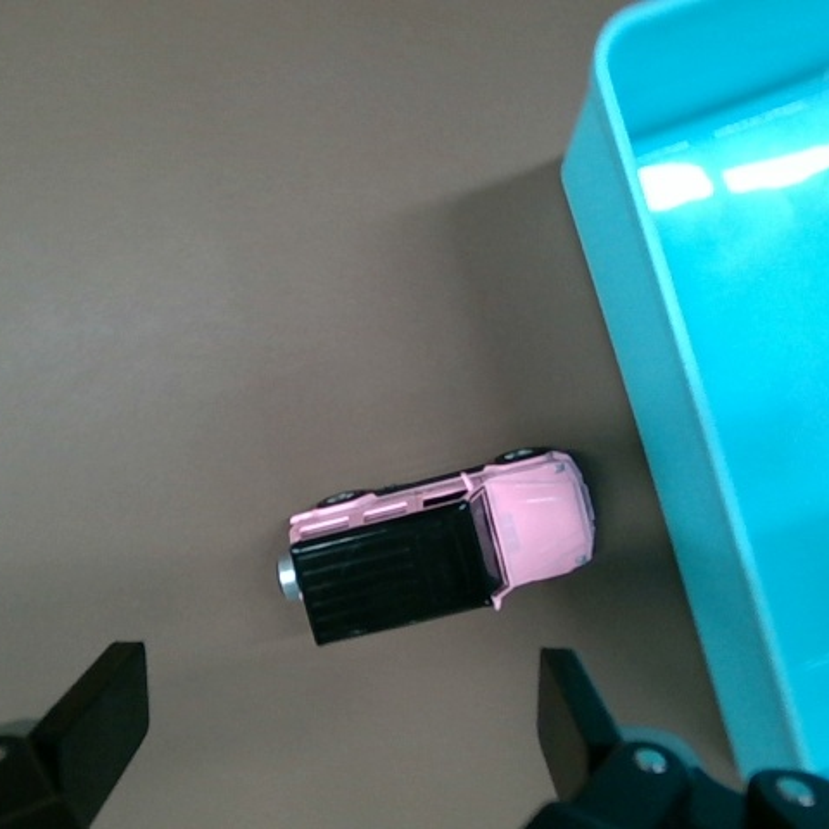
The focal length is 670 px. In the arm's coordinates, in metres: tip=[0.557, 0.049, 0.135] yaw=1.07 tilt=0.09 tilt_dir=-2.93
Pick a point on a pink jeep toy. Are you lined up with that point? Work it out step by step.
Pink jeep toy: at (410, 553)
Spot straight below the gripper: (377, 556)
Gap right in the picture: about 0.013 m
Gap up in the picture: about 0.001 m
Picture right, in the arm's axes = (cos(yaw), sin(yaw)) = (cos(1.07), sin(1.07)) = (0.480, 0.877)
Picture up, in the arm's axes = (-sin(yaw), cos(yaw)) = (-0.877, 0.480)
Move = gap right * picture right + gap up * picture up = 0.013 * (0.480, 0.877) + 0.001 * (-0.877, 0.480) = (0.005, 0.012) m
New position = tip + move = (0.557, 0.049) + (0.005, 0.012) = (0.562, 0.061) m
Length of the move = sqrt(0.005^2 + 0.012^2) = 0.013 m
Lined up (within 0.02 m)? 0.013 < 0.02, so yes
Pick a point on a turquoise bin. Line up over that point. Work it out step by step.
Turquoise bin: at (752, 173)
Spot straight below the gripper: (377, 556)
Gap right in the picture: about 0.160 m
Gap up in the picture: about 0.156 m
Picture right, in the arm's axes = (cos(yaw), sin(yaw)) = (cos(1.07), sin(1.07)) = (0.480, 0.877)
Picture up, in the arm's axes = (-sin(yaw), cos(yaw)) = (-0.877, 0.480)
Move = gap right * picture right + gap up * picture up = 0.160 * (0.480, 0.877) + 0.156 * (-0.877, 0.480) = (-0.060, 0.215) m
New position = tip + move = (0.557, 0.049) + (-0.060, 0.215) = (0.497, 0.264) m
Length of the move = sqrt((-0.060)^2 + 0.215^2) = 0.223 m
Lined up to begin with (within 0.02 m)? 0.223 >= 0.02, so no
